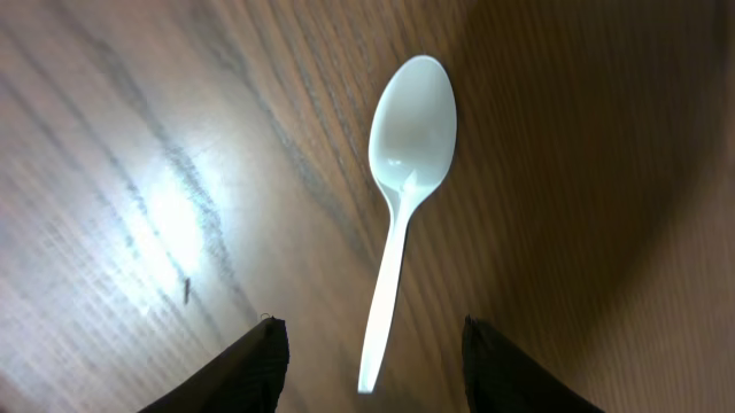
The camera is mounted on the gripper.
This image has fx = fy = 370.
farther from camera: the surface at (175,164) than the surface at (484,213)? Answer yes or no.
No.

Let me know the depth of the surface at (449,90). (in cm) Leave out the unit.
15.7

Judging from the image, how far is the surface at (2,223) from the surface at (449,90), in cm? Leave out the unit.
19.4

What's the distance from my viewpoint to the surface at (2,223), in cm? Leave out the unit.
15.3

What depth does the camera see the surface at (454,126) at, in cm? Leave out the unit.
16.1

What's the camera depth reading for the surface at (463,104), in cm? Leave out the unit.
16.2

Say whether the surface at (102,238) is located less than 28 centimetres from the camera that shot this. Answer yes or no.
Yes.

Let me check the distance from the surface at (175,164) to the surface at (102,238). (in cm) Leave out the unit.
4.7

